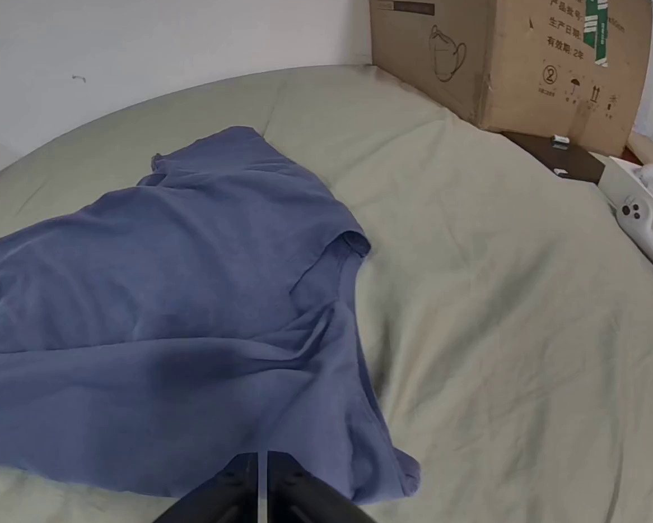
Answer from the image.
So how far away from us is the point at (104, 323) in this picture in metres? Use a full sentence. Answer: Relative to the camera, the point at (104, 323) sits at a depth of 0.217 m.
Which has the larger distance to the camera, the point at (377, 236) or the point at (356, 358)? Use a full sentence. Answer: Of the point at (377, 236) and the point at (356, 358), the more distant from the viewpoint is the point at (377, 236).
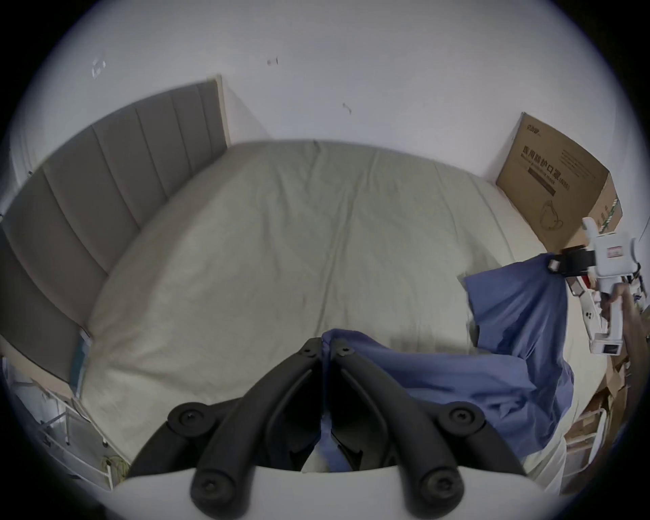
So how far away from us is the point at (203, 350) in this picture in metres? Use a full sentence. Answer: Relative to the camera, the point at (203, 350) sits at a depth of 0.227 m.
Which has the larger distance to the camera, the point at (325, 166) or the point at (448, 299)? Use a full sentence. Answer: Of the point at (325, 166) and the point at (448, 299), the more distant from the viewpoint is the point at (325, 166).
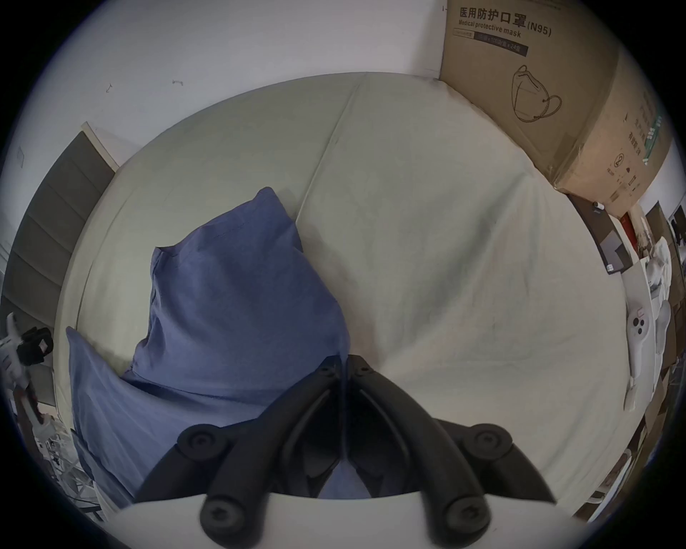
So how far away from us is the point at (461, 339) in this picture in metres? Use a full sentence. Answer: Relative to the camera, the point at (461, 339) sits at a depth of 0.124 m.
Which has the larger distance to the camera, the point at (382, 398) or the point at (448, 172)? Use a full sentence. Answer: Of the point at (382, 398) and the point at (448, 172), the more distant from the viewpoint is the point at (448, 172).
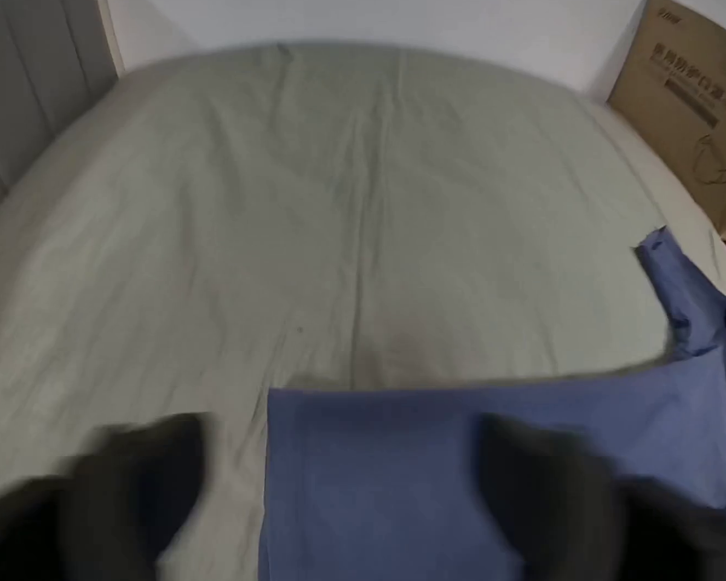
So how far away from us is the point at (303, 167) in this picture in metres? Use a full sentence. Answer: Relative to the camera, the point at (303, 167) sits at a depth of 0.293 m.
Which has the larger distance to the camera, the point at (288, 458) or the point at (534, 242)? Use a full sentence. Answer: Of the point at (288, 458) and the point at (534, 242), the more distant from the viewpoint is the point at (534, 242).
